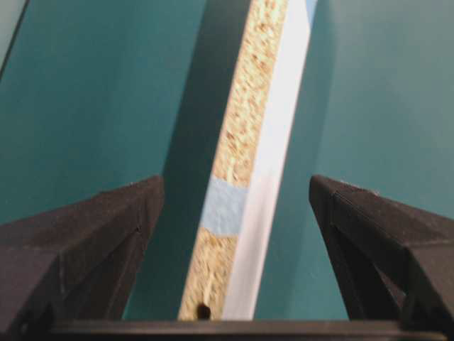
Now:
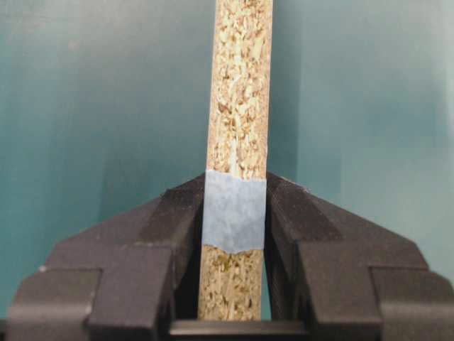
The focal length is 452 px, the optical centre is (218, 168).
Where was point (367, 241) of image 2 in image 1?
on the gripper
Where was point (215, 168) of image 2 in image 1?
moved
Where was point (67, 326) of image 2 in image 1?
out of view
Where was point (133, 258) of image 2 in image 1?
moved
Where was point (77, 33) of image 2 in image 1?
out of view
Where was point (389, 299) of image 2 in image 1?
out of view
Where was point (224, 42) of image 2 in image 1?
moved
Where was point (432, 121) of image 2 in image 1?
out of view
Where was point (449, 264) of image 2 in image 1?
out of view
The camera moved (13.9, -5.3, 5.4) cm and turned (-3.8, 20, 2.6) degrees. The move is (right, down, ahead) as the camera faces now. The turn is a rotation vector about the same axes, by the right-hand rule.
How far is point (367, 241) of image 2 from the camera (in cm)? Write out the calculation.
In image 1: it moves with the camera, so can't triangulate
Depth by eye ≈ 8.0 cm
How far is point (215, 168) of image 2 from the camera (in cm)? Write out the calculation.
In image 1: it moved, so can't triangulate
Depth by eye ≈ 10.5 cm
